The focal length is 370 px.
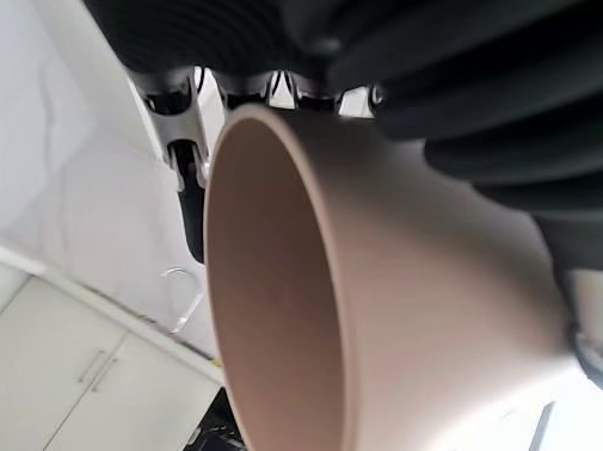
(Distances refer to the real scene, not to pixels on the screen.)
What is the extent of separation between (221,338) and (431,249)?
0.301ft

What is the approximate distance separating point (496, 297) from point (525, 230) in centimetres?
1.9

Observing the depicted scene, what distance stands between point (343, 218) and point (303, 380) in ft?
0.269

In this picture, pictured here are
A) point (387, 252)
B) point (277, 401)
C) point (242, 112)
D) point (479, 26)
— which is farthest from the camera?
point (277, 401)

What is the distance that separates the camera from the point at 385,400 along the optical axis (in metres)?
0.060

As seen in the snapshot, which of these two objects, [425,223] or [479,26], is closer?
[479,26]

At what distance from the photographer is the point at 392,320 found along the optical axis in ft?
0.207

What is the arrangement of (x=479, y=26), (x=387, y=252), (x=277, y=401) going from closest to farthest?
(x=479, y=26), (x=387, y=252), (x=277, y=401)

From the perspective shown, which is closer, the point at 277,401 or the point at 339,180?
the point at 339,180

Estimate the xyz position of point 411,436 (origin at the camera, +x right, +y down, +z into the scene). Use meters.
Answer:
(0.020, 0.038, 0.063)

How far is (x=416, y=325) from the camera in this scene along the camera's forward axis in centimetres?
6.5

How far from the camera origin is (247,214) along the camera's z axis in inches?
5.07

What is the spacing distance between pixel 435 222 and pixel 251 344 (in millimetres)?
87

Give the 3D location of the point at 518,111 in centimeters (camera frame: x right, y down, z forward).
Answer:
(2.8, -1.5, 5.0)

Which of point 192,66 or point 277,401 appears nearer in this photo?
point 192,66

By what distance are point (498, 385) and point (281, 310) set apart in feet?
0.271

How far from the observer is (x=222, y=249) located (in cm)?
13.3

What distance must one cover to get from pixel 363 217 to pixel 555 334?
0.050m

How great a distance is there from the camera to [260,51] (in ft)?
0.234

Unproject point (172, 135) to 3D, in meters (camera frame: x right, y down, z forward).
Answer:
(-0.040, -0.028, 0.121)

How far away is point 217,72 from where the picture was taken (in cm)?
7.9

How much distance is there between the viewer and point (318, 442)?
4.22 inches

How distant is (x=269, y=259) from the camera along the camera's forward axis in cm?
13.8
